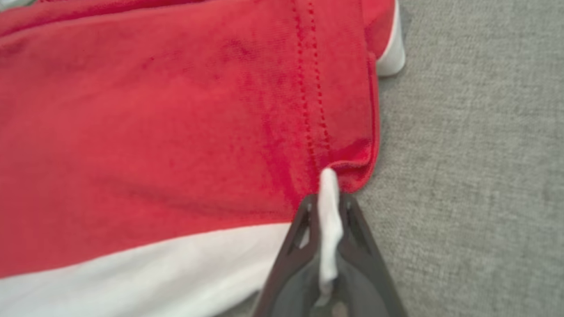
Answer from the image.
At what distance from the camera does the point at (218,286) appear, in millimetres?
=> The point at (218,286) is at a depth of 88 millimetres.
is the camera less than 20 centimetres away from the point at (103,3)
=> yep
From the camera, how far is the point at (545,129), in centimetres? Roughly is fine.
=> Looking through the camera, the point at (545,129) is about 8 centimetres away.
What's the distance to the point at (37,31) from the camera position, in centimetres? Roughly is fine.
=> Looking through the camera, the point at (37,31) is about 12 centimetres away.
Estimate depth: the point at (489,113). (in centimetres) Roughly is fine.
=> The point at (489,113) appears at a camera distance of 9 centimetres.
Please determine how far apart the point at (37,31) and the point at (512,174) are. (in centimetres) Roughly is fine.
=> As the crow flies, the point at (37,31) to the point at (512,174) is 15 centimetres.
